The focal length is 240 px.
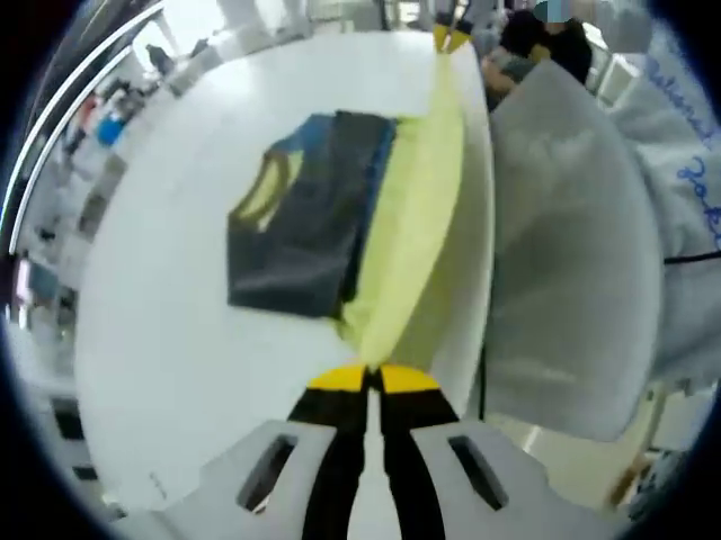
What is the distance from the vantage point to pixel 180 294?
281 millimetres

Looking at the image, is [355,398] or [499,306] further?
[499,306]

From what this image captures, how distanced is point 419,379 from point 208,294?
0.988 ft

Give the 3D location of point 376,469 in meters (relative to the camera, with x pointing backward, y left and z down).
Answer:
(-0.182, -0.007, 0.215)

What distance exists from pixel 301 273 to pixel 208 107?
673 millimetres

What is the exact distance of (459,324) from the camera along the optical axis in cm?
22.4

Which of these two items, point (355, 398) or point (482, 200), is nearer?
point (355, 398)

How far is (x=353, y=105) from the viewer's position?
35.8 centimetres

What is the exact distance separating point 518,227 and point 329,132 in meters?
0.303

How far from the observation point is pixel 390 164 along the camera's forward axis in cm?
29.5

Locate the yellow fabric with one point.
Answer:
(423, 214)

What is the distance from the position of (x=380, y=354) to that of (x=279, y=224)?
8.91 inches

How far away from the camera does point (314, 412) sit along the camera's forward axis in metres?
0.071

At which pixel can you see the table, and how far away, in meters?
[169,338], 0.260 meters

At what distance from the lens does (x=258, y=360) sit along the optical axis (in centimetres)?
23.8

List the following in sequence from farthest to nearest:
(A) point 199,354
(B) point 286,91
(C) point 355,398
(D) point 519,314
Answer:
(B) point 286,91 > (A) point 199,354 > (D) point 519,314 > (C) point 355,398

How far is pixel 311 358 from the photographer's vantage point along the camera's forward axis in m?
0.233

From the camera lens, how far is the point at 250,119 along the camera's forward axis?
397 mm

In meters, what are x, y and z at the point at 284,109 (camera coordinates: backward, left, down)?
(-0.387, 0.171, -0.310)
